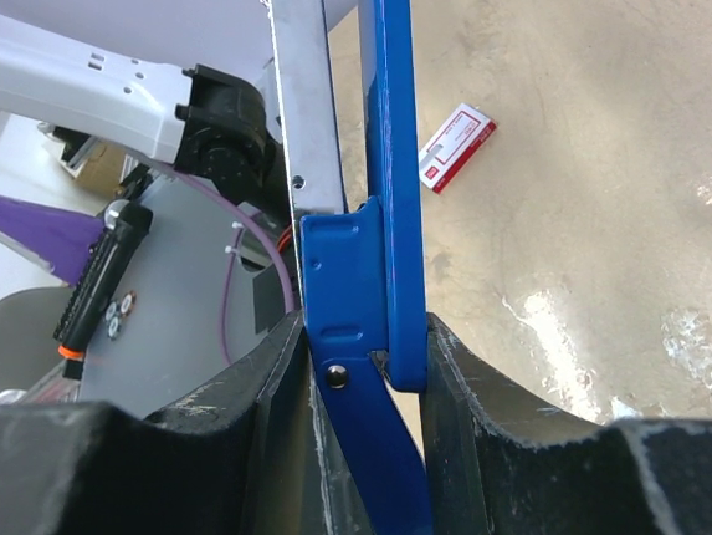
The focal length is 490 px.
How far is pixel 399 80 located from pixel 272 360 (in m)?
0.07

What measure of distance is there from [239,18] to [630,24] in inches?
18.91

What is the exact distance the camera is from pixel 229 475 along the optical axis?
58 mm

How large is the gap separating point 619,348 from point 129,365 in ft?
1.87

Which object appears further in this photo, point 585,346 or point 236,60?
point 236,60

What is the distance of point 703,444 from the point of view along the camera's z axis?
0.03 m

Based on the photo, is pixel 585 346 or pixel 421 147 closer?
pixel 585 346

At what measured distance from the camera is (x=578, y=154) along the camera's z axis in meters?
0.31

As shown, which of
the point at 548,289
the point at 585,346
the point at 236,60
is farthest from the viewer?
the point at 236,60

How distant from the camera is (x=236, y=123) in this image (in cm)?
38.5

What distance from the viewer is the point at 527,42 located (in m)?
0.38

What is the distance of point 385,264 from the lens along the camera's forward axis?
0.12 metres

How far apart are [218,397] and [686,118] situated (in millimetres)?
308

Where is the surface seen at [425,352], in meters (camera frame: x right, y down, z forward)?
(0.017, 0.021, 0.120)

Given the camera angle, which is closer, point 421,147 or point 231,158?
point 231,158

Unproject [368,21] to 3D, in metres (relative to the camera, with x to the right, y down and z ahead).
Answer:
(0.003, -0.064, 0.127)

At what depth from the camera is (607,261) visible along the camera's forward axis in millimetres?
277

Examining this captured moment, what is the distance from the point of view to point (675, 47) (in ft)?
0.97

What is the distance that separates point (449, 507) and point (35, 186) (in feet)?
9.32

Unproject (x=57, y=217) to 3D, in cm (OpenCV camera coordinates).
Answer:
(-46.7, -7.9, 77.3)

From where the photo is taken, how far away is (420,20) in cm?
48.9

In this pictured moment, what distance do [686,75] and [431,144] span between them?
17.7 cm

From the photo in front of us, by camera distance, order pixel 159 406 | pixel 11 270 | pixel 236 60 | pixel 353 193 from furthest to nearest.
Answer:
1. pixel 11 270
2. pixel 236 60
3. pixel 159 406
4. pixel 353 193
